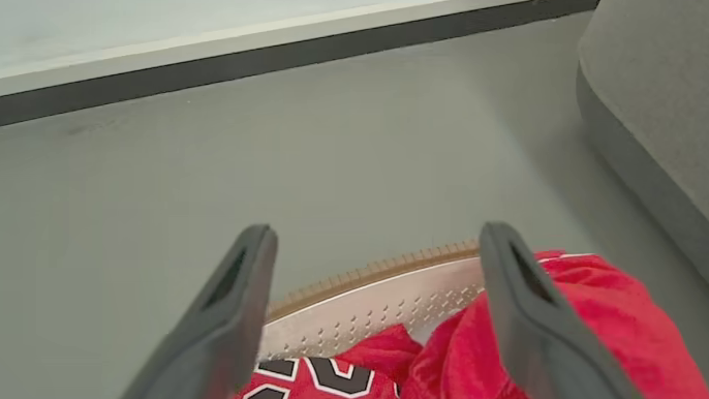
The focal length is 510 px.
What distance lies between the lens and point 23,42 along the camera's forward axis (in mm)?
498

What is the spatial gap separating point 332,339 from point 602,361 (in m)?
0.295

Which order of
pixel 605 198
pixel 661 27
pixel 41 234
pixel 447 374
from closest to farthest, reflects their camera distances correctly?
pixel 447 374 → pixel 661 27 → pixel 41 234 → pixel 605 198

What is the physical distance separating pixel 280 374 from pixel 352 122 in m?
0.350

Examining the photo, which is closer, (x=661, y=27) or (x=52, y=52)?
(x=661, y=27)

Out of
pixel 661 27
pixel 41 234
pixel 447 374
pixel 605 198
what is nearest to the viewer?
pixel 447 374

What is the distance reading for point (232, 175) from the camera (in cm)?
55.0

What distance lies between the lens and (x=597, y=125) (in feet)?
1.761

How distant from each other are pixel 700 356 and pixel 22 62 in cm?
73.8

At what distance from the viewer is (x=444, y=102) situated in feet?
2.123

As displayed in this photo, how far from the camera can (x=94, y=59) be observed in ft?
1.748

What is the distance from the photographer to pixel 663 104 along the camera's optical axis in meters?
0.445

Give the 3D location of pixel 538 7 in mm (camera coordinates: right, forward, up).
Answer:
(274, 734, 284)

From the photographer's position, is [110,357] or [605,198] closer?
[110,357]

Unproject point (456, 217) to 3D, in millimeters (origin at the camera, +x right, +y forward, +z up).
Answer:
(112, 545, -20)

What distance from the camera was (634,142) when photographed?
19.27 inches

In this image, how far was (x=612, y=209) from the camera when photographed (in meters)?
0.570

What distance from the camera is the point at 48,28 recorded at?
497 millimetres

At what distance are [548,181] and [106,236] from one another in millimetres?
482

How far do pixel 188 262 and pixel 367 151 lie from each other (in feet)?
0.763

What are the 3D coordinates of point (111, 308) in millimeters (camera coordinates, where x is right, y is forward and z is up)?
(-217, 453, -98)

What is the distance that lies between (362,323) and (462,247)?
8.8cm

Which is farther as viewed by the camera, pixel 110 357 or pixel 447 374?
pixel 110 357
